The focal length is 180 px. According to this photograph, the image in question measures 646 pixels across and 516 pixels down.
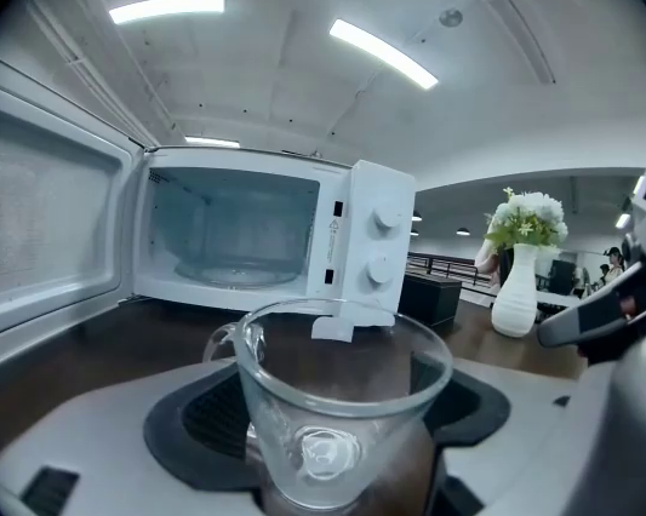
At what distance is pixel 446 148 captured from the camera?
2427 millimetres

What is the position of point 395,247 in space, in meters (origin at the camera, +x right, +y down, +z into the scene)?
(0.106, -0.016, 0.253)

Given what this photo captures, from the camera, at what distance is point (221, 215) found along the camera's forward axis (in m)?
0.480

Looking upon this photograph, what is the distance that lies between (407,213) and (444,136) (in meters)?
3.540

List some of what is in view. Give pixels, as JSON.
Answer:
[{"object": "cup", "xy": [342, 418]}]

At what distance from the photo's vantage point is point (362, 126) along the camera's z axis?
3531 mm

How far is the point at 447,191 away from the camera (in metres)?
2.809

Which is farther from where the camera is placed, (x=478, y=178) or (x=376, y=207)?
(x=478, y=178)

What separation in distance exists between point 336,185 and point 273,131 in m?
5.055

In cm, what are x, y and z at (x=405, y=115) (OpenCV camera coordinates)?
(154.2, -279.6, 285.1)

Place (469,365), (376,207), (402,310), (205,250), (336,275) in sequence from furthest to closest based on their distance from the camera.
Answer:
1. (205,250)
2. (402,310)
3. (336,275)
4. (376,207)
5. (469,365)

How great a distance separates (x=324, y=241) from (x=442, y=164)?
3416mm

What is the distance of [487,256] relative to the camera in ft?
2.170

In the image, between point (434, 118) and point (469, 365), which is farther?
point (434, 118)

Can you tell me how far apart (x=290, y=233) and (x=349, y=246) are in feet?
1.013

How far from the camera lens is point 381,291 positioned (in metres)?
0.255

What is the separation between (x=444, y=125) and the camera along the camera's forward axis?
7.812ft

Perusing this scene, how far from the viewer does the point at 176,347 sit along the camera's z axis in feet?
0.533
